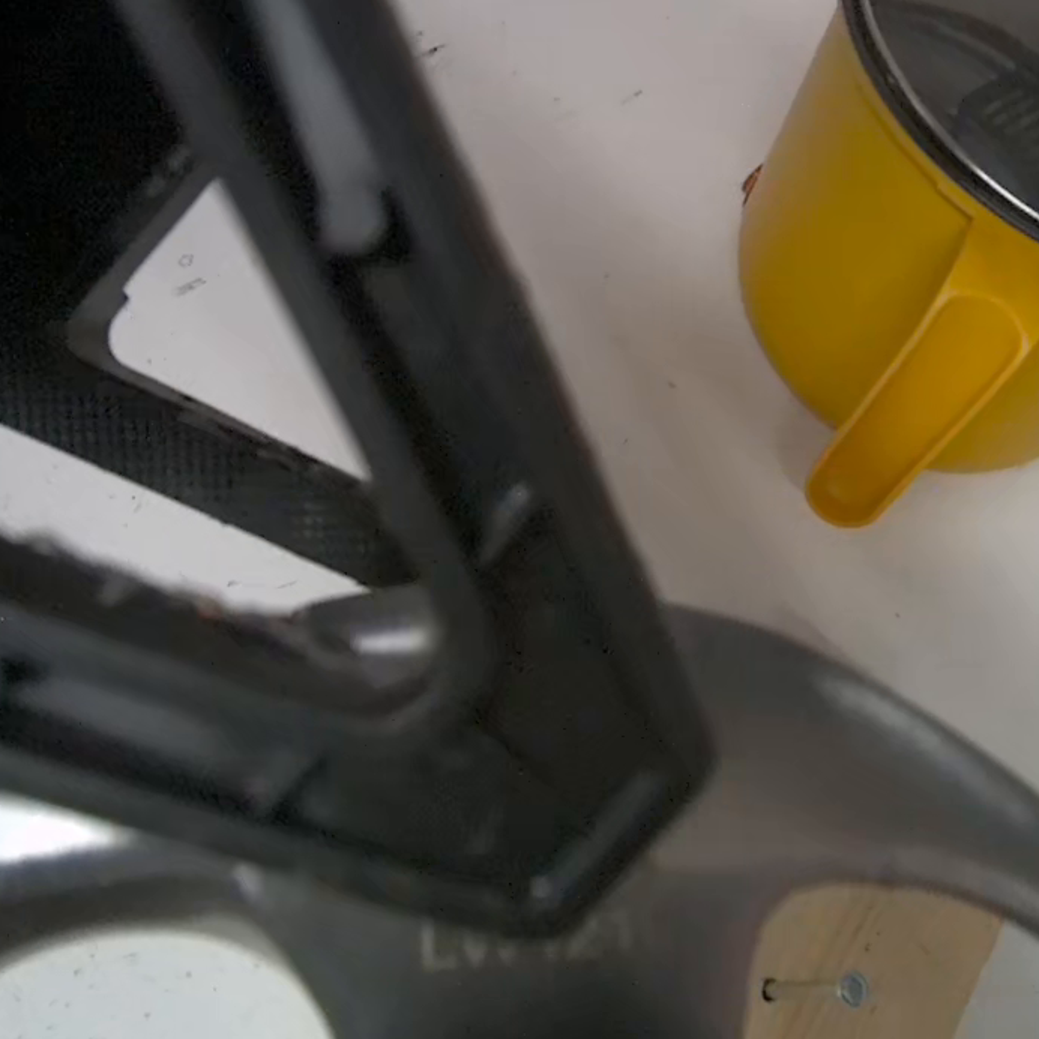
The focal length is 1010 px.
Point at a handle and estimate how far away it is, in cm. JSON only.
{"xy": [979, 331], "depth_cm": 27.7}
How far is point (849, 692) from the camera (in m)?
0.081
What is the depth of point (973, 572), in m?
0.379
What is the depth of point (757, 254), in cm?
38.0
